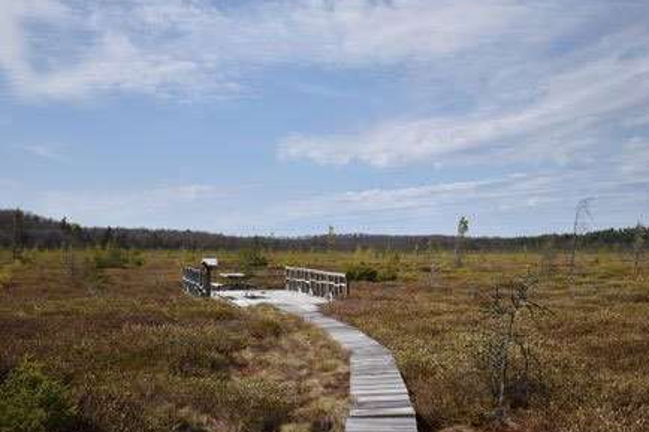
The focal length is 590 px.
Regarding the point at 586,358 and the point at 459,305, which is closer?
the point at 586,358

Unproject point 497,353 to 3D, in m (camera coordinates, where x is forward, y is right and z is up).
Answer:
(10.29, 2.92, -2.33)

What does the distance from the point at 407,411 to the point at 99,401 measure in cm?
478

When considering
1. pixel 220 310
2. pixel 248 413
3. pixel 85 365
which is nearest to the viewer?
pixel 248 413

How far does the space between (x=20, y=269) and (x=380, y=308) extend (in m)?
34.3

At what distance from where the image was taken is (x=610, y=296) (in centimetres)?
2628

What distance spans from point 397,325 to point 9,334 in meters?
10.3

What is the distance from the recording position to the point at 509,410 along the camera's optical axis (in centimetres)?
992

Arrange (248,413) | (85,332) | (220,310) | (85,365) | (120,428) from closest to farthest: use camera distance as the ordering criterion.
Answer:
1. (120,428)
2. (248,413)
3. (85,365)
4. (85,332)
5. (220,310)

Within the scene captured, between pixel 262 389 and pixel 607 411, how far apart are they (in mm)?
5938

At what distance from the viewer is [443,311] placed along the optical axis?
20.1 meters

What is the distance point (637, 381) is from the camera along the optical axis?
1102cm

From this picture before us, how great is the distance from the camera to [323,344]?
49.9 ft

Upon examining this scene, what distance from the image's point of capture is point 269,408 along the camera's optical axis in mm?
10340

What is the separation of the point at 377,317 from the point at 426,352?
16.7 feet

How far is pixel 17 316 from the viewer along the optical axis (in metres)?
18.2

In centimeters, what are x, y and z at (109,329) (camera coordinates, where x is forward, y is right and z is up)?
(1631, -587, -311)

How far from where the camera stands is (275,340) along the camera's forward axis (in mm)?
16541

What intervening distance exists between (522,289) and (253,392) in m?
5.18

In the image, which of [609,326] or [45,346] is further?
[609,326]

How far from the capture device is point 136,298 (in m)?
24.8

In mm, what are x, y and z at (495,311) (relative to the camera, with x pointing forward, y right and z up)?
(9797, 2770, -1547)
